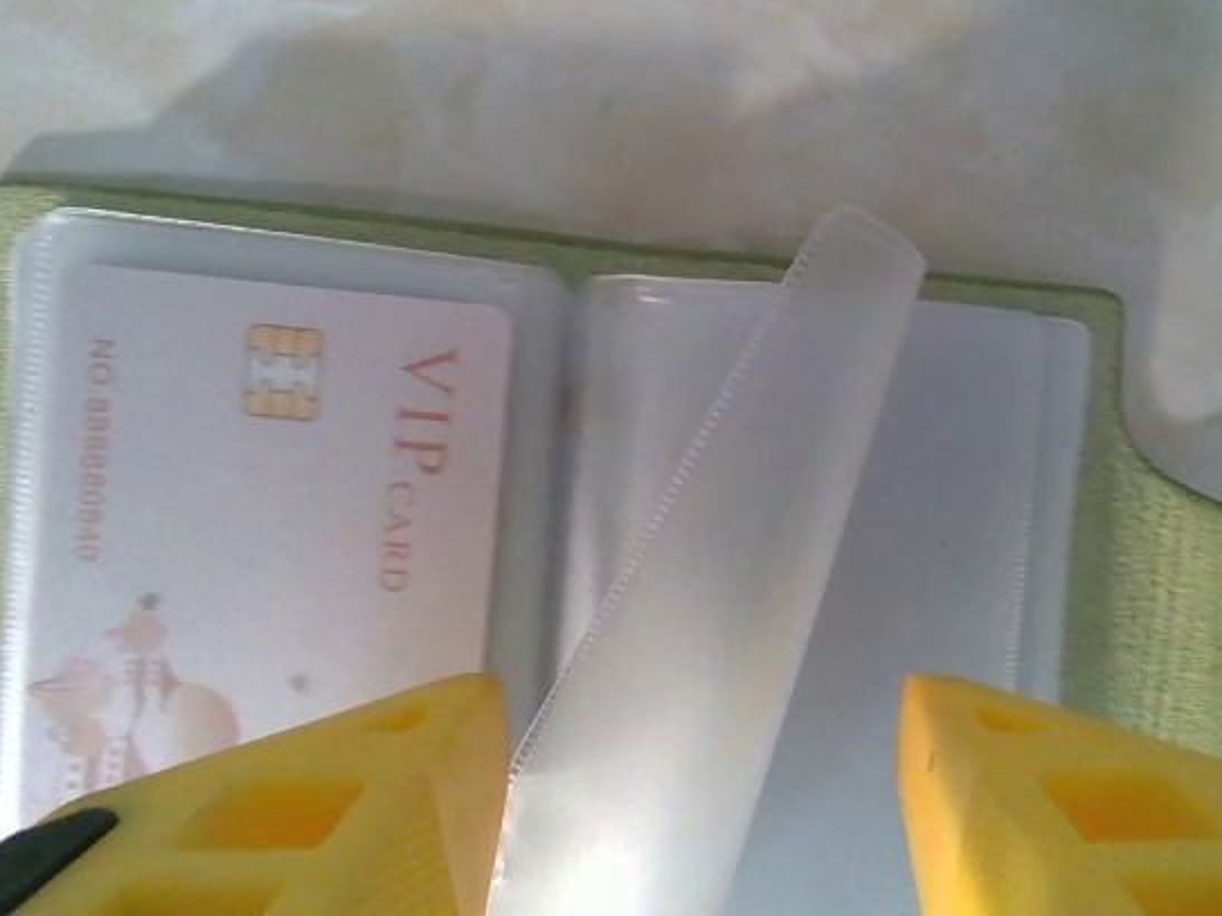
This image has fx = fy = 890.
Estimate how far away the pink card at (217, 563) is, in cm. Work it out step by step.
True span ~ 5.5 cm
Opposite edges: (30, 544), (489, 592)
Span in the image = sqrt((489 - 30)**2 + (592 - 544)**2) = 462 px
Depth = focal length * true span / span in the image = 890 * 5.5 / 462 = 10.6 cm
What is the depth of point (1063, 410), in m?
0.127
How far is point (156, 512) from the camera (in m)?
0.107
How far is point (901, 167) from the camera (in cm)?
13.0
